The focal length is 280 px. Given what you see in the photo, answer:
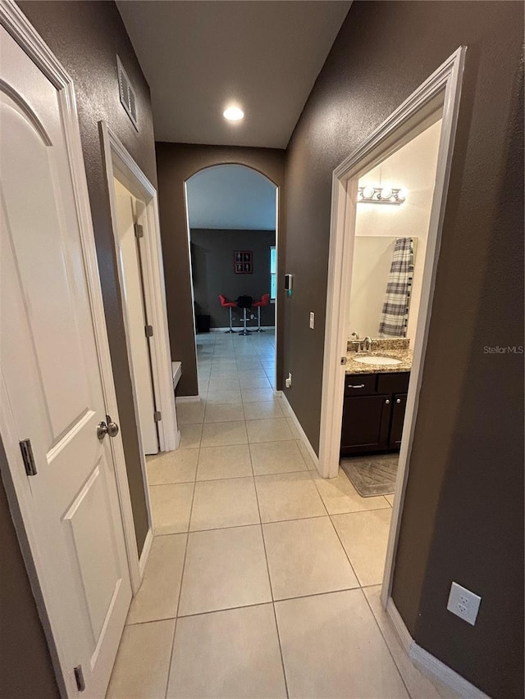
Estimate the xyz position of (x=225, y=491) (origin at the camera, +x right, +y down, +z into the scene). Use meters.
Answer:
(-0.27, 1.04, 2.08)

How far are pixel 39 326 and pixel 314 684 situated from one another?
1592 millimetres

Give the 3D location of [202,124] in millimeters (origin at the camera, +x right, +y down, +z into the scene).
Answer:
(-529, -1979, 2486)

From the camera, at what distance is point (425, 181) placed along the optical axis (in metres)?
2.45

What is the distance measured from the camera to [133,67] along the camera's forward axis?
166 centimetres

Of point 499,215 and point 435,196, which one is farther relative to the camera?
point 435,196

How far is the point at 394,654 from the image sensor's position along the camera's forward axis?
3.84ft

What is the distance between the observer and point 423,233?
8.45 feet

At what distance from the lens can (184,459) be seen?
245cm

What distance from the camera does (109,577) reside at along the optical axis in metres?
1.12

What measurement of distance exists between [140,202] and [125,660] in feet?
8.19

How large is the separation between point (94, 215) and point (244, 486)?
1.93 metres

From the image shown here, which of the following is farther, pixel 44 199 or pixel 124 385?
pixel 124 385

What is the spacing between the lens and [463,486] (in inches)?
35.2

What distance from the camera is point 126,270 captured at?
2082mm

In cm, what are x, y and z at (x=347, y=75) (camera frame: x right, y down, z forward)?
(46, -147, 152)

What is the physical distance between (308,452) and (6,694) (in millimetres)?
2133

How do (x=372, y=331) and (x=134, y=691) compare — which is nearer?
(x=134, y=691)

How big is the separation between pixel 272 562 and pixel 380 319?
2191 mm

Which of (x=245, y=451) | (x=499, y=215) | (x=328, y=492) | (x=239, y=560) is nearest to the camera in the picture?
(x=499, y=215)

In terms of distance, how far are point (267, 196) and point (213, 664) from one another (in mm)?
5258

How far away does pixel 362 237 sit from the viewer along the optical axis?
259cm

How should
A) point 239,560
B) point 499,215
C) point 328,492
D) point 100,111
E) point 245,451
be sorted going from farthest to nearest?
point 245,451 → point 328,492 → point 239,560 → point 100,111 → point 499,215
